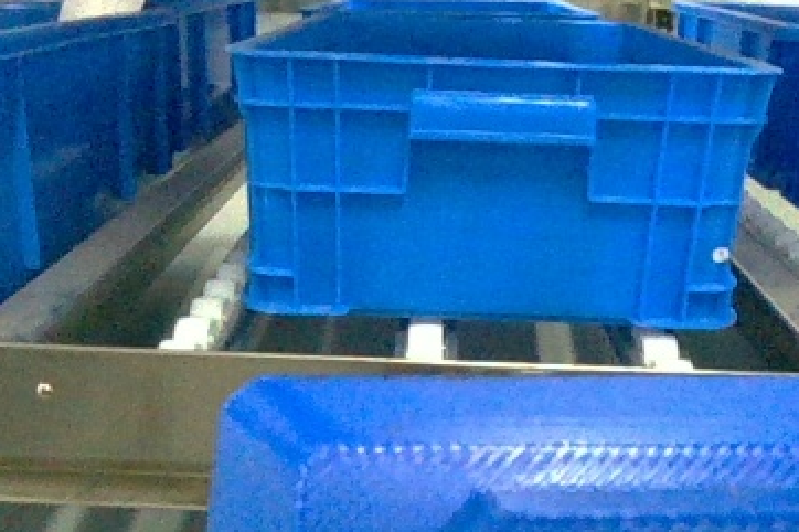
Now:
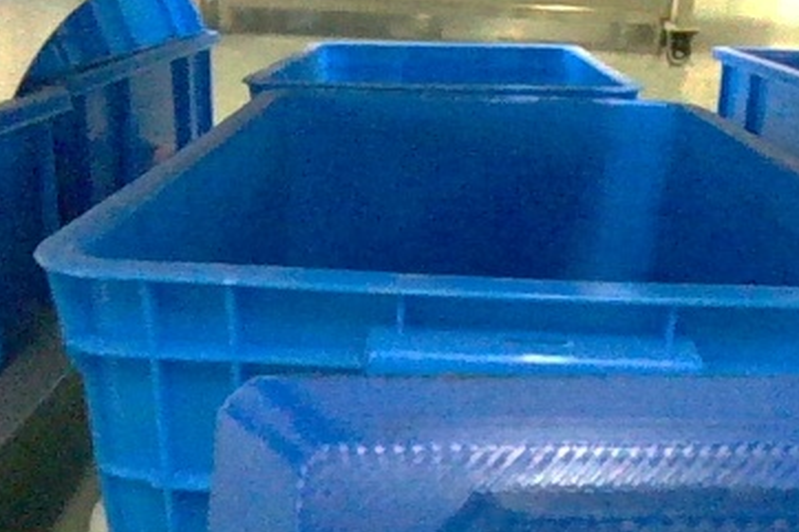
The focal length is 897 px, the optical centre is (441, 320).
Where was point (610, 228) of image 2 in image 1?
hidden
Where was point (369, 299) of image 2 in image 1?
[415, 68]
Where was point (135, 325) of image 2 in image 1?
[284, 86]
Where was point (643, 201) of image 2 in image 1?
hidden
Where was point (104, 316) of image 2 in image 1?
[267, 81]
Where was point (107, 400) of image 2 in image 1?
[262, 137]
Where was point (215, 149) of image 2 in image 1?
[298, 31]
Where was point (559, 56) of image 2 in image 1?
[545, 8]
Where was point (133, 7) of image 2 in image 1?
out of view
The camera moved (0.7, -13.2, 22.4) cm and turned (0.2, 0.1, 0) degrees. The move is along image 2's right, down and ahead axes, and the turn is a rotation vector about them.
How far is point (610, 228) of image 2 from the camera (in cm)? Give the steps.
In image 1: hidden, so can't triangulate
Estimated depth ~ 69.3 cm
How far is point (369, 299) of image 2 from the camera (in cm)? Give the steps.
In image 1: (415, 68)
Lens distortion: small
With the camera's turn undone = (415, 68) rotated by (-0.2, -0.1, 0) degrees = (413, 71)
Parallax in y = 71 - 299 = -228 px
Pixels from centre = 71 - 320 = -249 px
Depth = (focal length * move down - pixels from centre * move ahead) / parallax = (897 * (-13.2) - (-249) * 22.4) / (-228) = (-11840.4 - (-5577.6)) / (-228) = -6262.8 / (-228) = 27.5 cm
